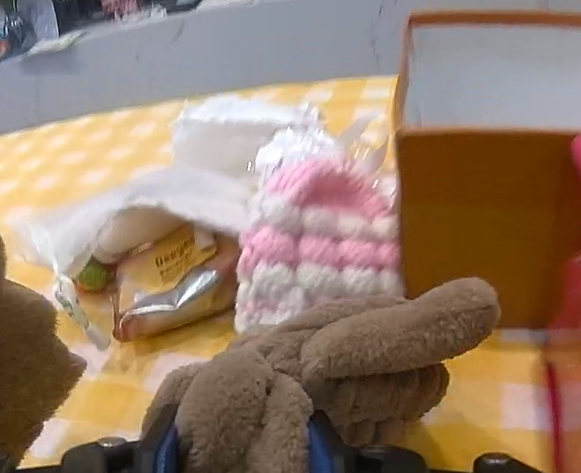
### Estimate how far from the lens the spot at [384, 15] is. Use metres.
1.582 metres

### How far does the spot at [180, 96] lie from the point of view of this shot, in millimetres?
1897 millimetres

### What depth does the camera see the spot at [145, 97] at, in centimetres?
192.8 centimetres

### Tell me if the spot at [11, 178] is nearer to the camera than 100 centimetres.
yep

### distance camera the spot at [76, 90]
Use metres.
1.960 metres

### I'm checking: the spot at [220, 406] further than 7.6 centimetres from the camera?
yep

